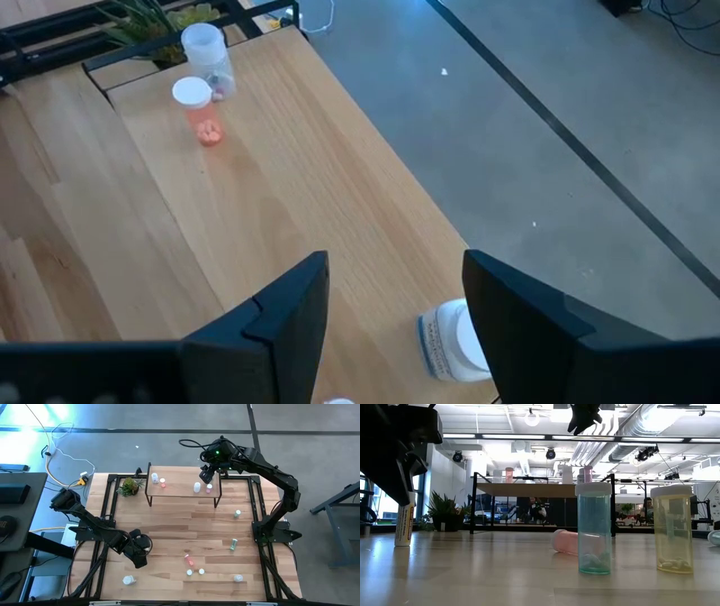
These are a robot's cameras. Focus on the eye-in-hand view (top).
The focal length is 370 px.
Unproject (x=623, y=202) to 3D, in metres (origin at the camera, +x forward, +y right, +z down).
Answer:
(1.637, 1.158, -0.004)

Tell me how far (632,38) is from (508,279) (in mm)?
2724

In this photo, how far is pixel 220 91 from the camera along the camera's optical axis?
34.0 cm

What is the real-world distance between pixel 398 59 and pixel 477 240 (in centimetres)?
93.9

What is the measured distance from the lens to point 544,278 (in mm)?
1427

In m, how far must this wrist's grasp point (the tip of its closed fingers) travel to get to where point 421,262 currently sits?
0.20

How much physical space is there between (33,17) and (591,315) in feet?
2.42

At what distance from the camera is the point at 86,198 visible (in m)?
0.43

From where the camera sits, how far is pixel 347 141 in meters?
0.35

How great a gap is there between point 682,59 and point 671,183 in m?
0.93

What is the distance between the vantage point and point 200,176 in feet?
1.02

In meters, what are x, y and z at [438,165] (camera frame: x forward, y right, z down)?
(1.552, 0.298, -0.161)

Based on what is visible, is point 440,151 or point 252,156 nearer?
point 252,156

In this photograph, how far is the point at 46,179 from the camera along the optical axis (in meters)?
0.43

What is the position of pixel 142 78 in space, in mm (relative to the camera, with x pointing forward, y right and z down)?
(341, -213, -119)

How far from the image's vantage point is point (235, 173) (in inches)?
12.47

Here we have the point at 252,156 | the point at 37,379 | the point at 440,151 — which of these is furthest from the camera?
the point at 440,151

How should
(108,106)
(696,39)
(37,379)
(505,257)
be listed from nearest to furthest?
(37,379), (108,106), (505,257), (696,39)

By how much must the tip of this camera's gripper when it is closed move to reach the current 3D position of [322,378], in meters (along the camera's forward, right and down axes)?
(0.153, -0.043, 0.108)

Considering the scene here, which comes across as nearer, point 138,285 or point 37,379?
point 37,379

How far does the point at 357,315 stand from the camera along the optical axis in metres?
0.28

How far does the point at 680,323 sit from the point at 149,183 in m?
1.89

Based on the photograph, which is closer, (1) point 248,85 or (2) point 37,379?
(2) point 37,379

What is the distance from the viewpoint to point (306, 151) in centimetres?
33.7

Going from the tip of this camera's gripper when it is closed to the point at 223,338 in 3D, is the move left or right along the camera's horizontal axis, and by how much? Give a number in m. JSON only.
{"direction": "left", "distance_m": 0.034}

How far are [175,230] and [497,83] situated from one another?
1.74m

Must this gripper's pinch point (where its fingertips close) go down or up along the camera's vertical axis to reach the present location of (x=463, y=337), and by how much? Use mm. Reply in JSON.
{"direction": "down", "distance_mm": 58}
